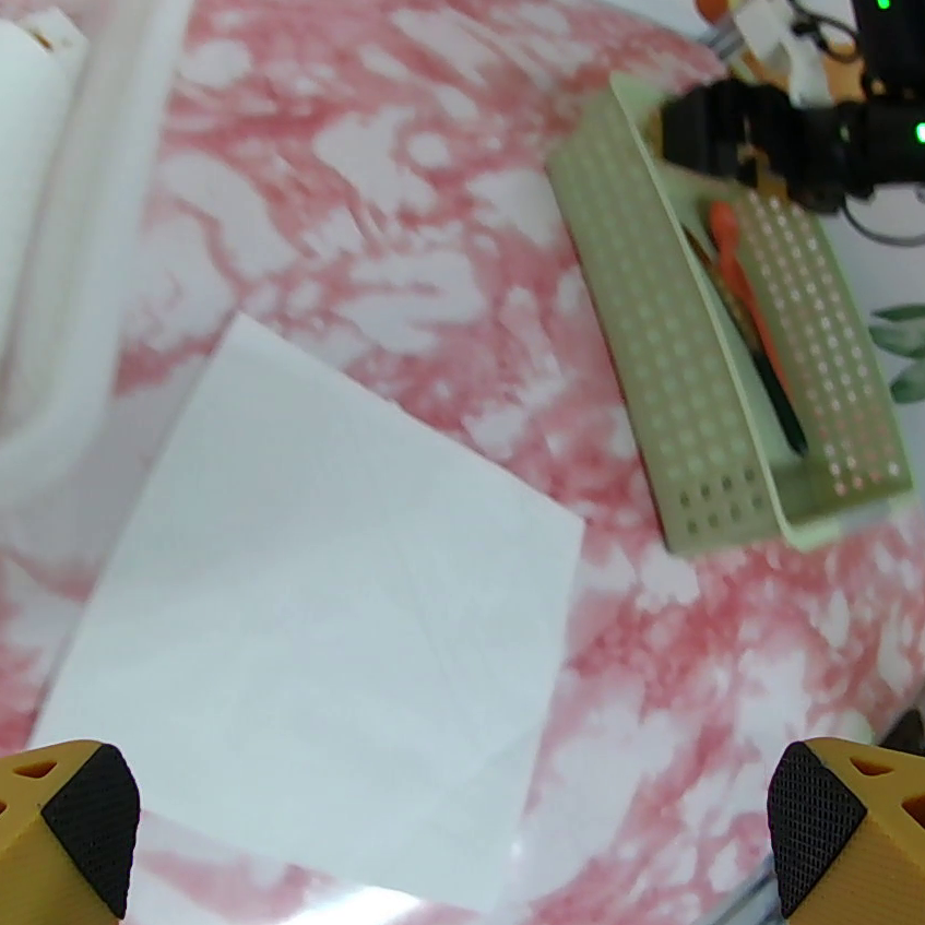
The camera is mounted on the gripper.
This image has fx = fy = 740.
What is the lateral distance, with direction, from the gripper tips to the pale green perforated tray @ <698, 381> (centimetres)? 14.6 centimetres to the right
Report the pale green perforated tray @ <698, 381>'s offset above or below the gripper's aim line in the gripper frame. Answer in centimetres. 6.3 centimetres down
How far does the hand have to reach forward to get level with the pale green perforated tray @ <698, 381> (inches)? 10.8 inches
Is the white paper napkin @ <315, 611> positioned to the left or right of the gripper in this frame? left
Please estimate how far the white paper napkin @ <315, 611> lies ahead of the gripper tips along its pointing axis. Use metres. 0.160 metres
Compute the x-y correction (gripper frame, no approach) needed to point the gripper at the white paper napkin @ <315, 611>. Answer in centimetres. 4.1 centimetres to the left, 10.9 centimetres down
